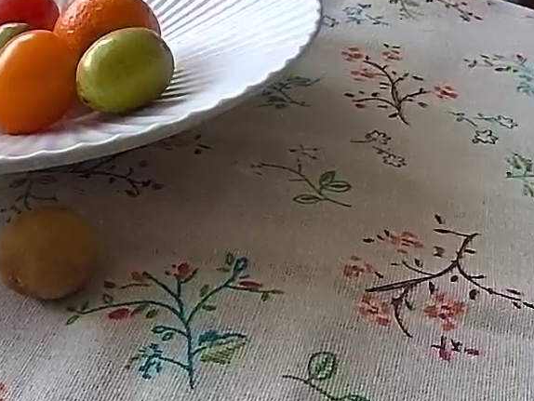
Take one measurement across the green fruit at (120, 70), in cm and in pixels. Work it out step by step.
Real span: about 3.1 cm
Edges: (77, 70), (173, 70)
Span in the image = 173 - 77 = 96 px
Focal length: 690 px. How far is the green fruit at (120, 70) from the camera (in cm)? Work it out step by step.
Distance = focal length * real span / span in the image = 690 * 3.1 / 96 = 22.3 cm
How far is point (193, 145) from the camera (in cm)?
23.8
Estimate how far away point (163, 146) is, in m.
0.24
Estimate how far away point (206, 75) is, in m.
0.23
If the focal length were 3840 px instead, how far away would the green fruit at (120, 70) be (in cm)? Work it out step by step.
Distance = focal length * real span / span in the image = 3840 * 3.1 / 96 = 124.0 cm
